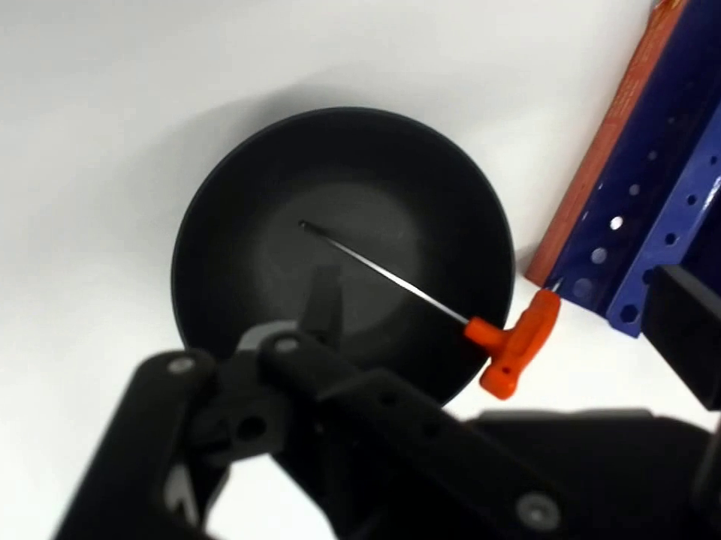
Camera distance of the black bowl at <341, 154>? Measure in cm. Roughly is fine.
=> It's roughly 34 cm from the lens.
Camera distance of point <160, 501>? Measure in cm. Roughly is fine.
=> It's roughly 8 cm from the lens.
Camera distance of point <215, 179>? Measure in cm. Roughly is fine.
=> It's roughly 30 cm from the lens.
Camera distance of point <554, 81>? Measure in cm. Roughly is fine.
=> It's roughly 36 cm from the lens.
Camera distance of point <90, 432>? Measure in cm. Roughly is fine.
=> It's roughly 38 cm from the lens.
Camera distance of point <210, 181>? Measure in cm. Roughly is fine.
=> It's roughly 30 cm from the lens.
